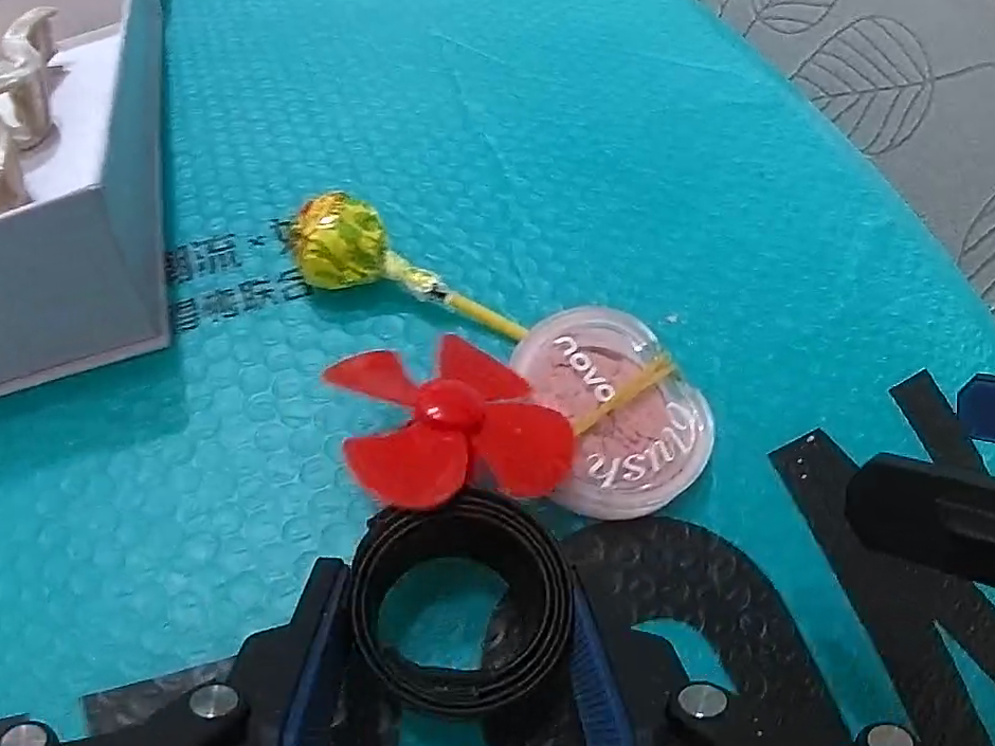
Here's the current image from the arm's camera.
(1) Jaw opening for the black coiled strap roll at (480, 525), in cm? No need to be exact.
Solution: 4 centimeters
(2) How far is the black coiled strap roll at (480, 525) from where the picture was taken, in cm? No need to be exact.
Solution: 12 centimeters
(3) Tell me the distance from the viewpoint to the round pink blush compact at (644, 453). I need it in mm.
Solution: 149 millimeters
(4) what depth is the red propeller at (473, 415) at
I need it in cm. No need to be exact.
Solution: 13 centimeters
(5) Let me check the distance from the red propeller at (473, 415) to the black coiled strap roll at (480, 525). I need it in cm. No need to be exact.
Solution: 2 centimeters
